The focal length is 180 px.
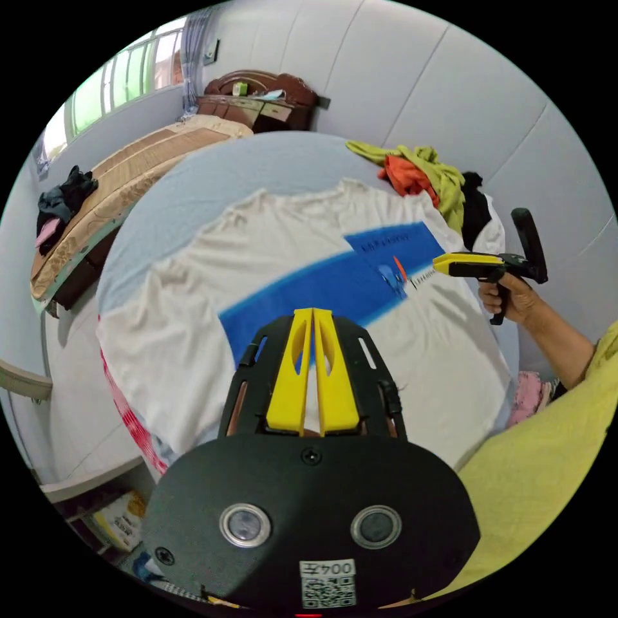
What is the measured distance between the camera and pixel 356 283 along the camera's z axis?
1.024ft

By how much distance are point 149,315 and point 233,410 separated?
0.851 feet

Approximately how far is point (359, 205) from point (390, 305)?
27.8 cm

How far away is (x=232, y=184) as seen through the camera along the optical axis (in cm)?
34.9

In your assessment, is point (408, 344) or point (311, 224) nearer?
point (408, 344)

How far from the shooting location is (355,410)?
6.5 cm

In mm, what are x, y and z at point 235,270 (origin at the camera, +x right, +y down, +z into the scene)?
(-120, -69, 270)

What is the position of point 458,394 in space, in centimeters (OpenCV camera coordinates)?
(30.6, 16.8, 28.2)

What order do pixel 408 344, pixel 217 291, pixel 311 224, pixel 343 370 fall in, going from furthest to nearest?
1. pixel 311 224
2. pixel 408 344
3. pixel 217 291
4. pixel 343 370

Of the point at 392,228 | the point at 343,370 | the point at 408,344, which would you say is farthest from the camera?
the point at 392,228

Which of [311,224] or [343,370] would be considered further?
[311,224]

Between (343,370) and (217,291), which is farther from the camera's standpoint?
(217,291)

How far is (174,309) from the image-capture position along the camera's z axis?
22.5 cm

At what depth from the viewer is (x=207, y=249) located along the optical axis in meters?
0.269

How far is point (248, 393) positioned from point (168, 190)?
540 millimetres

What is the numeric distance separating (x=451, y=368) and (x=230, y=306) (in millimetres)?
428

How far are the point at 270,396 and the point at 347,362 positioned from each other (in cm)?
3.9

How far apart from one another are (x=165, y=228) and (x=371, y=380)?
42.9 centimetres

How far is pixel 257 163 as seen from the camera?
40.0cm

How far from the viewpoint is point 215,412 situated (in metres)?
0.191

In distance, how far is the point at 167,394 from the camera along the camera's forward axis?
0.609ft

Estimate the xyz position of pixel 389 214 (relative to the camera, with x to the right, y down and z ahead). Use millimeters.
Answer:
(212, -268, 421)

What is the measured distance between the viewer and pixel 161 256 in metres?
0.252
